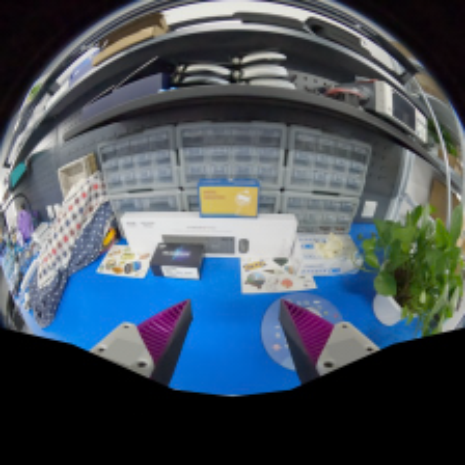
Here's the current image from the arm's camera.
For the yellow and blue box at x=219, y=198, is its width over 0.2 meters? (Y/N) N
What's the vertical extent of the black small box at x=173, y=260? It's 0.053 meters tall.
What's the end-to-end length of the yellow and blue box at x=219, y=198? Maybe 0.144 meters.
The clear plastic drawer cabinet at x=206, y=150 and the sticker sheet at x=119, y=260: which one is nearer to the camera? It's the clear plastic drawer cabinet.
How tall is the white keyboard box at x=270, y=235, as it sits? I'd say 0.137 meters.
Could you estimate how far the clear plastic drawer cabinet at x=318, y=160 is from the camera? It's 0.430 meters away.
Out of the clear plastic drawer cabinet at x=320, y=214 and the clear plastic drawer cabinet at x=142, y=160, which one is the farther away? The clear plastic drawer cabinet at x=320, y=214, it's more distant.
